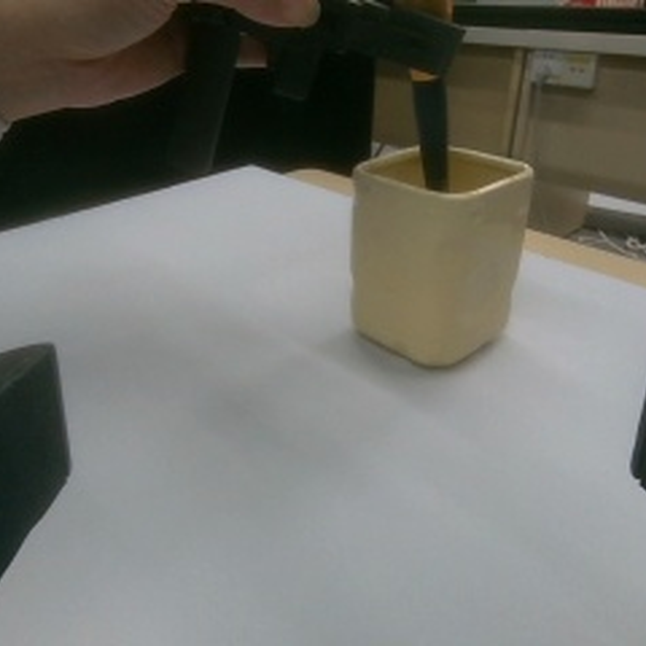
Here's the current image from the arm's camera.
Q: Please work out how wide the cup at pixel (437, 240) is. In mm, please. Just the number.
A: 94
